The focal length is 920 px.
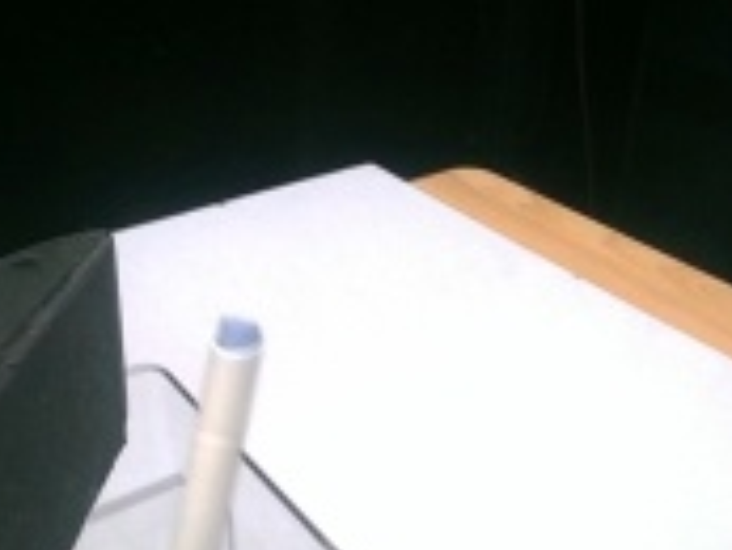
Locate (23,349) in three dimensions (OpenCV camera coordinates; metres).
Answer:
(-0.028, 0.006, 0.074)

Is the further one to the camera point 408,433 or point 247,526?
point 408,433

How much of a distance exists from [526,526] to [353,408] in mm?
98

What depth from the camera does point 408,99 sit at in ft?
4.801

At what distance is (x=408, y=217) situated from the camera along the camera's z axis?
600 millimetres

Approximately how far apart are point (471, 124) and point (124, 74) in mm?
637

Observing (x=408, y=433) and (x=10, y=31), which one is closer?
(x=408, y=433)

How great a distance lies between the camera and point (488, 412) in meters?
0.425

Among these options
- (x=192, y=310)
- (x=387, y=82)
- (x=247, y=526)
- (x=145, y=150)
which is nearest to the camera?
(x=247, y=526)

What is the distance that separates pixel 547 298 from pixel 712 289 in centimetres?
12.1

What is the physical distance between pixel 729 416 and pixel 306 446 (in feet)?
0.643

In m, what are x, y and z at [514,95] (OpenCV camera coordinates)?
(0.244, -0.299, 1.517)

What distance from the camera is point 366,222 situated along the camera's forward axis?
59.3cm

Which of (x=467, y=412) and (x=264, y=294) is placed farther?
(x=264, y=294)

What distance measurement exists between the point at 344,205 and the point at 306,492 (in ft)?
0.904

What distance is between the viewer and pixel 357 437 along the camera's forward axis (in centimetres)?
40.4

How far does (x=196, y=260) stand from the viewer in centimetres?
53.5

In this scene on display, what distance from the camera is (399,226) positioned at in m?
0.592

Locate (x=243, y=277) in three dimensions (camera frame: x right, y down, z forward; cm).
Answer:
(-7.0, 0.1, 52.2)

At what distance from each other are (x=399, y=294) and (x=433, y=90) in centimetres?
102.9

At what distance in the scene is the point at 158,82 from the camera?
1164 mm

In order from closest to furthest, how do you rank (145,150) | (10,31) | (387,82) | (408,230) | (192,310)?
(192,310) → (408,230) → (10,31) → (145,150) → (387,82)

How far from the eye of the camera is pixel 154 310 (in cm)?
48.6
